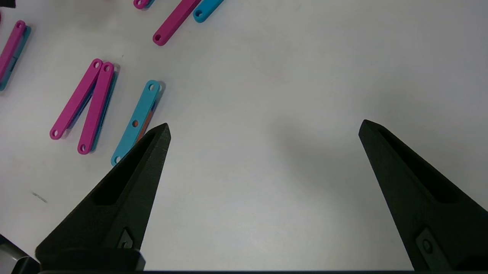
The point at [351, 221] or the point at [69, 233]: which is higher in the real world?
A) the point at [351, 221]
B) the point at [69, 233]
B
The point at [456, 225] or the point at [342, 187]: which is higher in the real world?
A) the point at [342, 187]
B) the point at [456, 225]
B
